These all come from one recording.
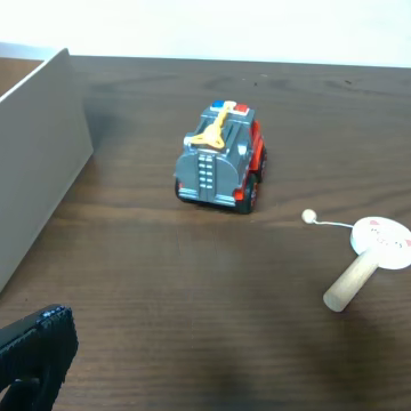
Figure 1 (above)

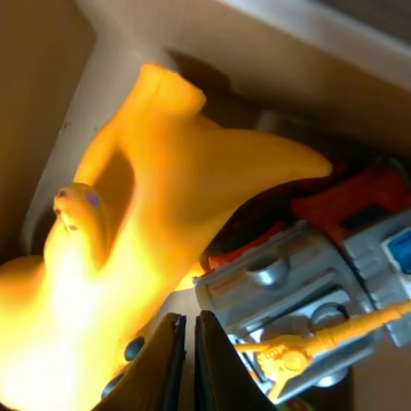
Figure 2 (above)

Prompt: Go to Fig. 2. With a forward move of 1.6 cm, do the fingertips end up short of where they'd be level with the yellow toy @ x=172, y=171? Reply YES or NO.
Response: YES

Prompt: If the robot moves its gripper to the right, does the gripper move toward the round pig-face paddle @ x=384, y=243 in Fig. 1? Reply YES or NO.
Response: YES

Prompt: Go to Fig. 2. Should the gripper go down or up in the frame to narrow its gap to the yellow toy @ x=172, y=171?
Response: up

